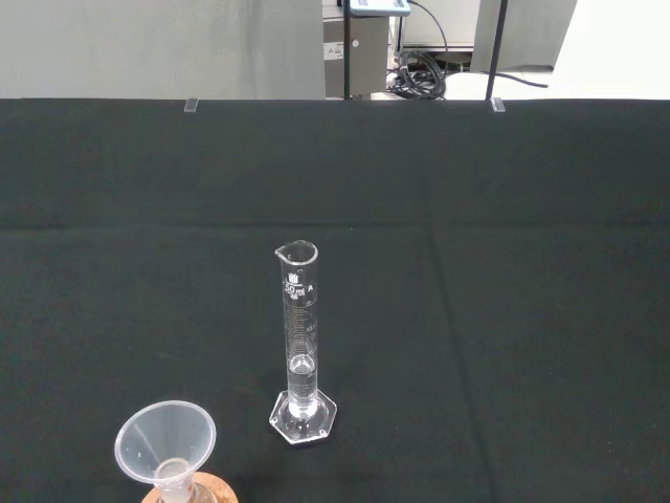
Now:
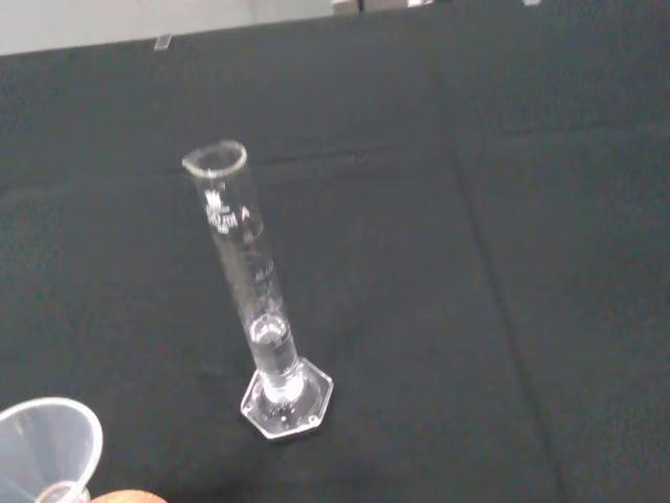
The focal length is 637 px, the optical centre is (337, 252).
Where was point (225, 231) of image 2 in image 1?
[295, 298]
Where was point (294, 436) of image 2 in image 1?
[309, 443]
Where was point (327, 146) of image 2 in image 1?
[332, 216]
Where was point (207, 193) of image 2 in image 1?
[290, 274]
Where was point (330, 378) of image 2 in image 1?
[335, 403]
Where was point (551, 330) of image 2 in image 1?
[495, 380]
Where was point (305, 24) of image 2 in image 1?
[313, 104]
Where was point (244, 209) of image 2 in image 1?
[310, 285]
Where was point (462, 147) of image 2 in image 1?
[437, 229]
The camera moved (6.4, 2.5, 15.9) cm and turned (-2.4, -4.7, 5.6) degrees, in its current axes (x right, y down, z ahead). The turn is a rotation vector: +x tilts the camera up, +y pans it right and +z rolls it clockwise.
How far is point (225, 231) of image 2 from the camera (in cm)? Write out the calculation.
Match in image 1: (295, 298)
Lens distortion: small
With the camera's turn undone = (295, 298) rotated by (2.4, 4.7, -5.6) degrees = (351, 273)
Shift in x = 351 - 225 = 126 px
Pixels from centre = 351 - 337 = 14 px
Depth = (focal length * move right - pixels from centre * move ahead) / shift = (637 * 6.4 - 14 * 15.9) / 126 = (4076.8 - 222.6) / 126 = 3854.2 / 126 = 30.6 cm
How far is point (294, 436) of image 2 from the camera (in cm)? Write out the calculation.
Match in image 1: (309, 443)
Lens distortion: small
With the camera's turn undone = (309, 443) rotated by (2.4, 4.7, -5.6) degrees = (379, 414)
Shift in x = 379 - 294 = 85 px
Pixels from centre = 379 - 337 = 42 px
Depth = (focal length * move right - pixels from centre * move ahead) / shift = (637 * 6.4 - 42 * 15.9) / 85 = (4076.8 - 667.8) / 85 = 3409 / 85 = 40.1 cm
